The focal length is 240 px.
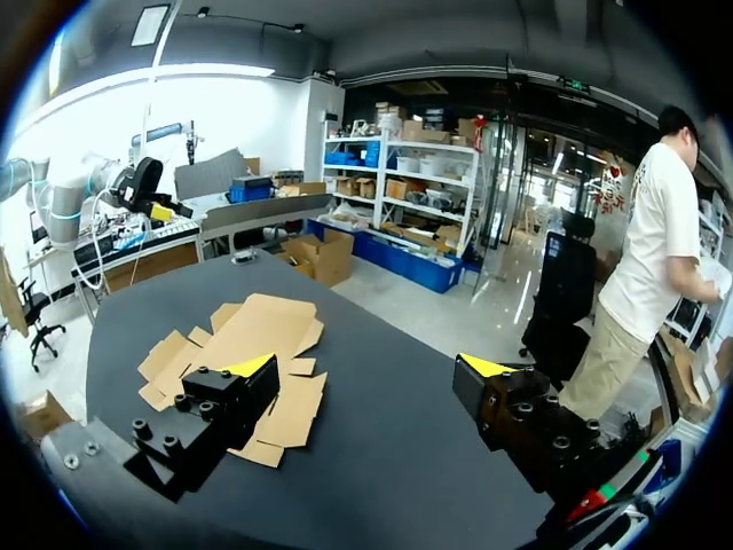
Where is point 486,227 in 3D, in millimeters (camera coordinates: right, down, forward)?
(1170, -479, 2183)

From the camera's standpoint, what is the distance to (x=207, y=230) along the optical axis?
1608 millimetres

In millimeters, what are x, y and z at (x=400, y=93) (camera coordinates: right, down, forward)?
(562, -3291, 3434)

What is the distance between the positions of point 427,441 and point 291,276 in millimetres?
581

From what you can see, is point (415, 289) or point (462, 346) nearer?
point (462, 346)

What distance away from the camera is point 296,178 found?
3.302m

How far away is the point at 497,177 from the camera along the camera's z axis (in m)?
1.857

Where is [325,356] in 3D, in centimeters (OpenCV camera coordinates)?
(-8.1, 15.2, 42.8)

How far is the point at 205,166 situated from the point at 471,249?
337.6 centimetres

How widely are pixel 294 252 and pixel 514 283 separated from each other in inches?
99.63

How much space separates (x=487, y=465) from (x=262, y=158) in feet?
12.623

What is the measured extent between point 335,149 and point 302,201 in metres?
1.754

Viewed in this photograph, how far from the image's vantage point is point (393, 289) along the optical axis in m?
2.251

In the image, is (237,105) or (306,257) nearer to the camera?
(306,257)

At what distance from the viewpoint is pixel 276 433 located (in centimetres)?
26.8

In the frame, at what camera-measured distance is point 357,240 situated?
9.176 feet

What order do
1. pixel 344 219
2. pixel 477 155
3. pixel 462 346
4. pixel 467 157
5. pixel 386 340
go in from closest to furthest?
pixel 386 340
pixel 462 346
pixel 477 155
pixel 467 157
pixel 344 219

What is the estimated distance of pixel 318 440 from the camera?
10.70 inches

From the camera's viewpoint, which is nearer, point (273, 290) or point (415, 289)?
point (273, 290)

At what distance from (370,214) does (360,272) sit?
3.693 ft

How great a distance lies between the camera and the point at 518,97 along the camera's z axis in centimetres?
192.9

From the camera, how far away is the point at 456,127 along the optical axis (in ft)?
7.022

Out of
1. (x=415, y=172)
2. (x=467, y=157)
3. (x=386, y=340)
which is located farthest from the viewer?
(x=415, y=172)
